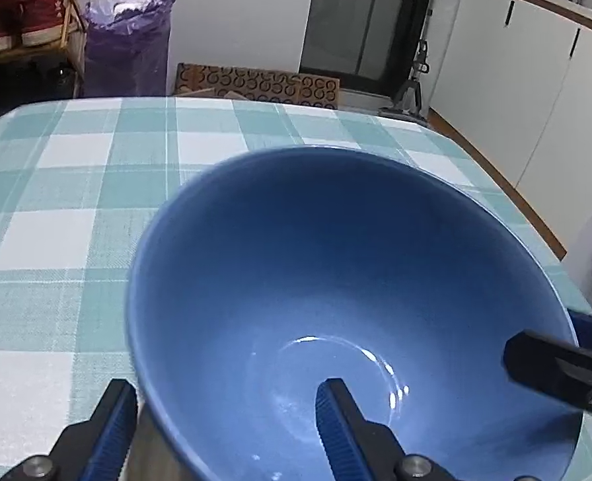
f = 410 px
Is it more than 9 inches from the camera to pixel (247, 139)? Return a boolean.
Answer:
True
Looking at this photo, what's the depth of pixel (384, 206)? Roughly is fine.
Answer:
8 inches.
What's nearer the camera in this picture, pixel (353, 441) or pixel (485, 167)?
Answer:
Pixel (353, 441).
From the camera, how far is pixel (370, 156)? Roughly is fine.
Answer:
7 inches.
